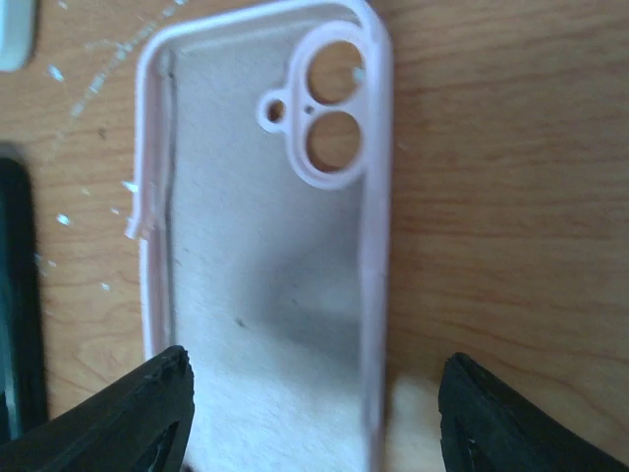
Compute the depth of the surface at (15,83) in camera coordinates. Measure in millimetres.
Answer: 156 mm.
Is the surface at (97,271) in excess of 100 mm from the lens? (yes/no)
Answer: Yes.
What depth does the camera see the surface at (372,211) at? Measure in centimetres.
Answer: 9.9 cm.
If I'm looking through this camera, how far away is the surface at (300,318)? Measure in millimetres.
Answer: 113 mm.
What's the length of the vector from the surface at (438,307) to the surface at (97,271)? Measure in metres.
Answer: 0.125 m.
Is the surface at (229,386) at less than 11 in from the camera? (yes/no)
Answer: Yes.
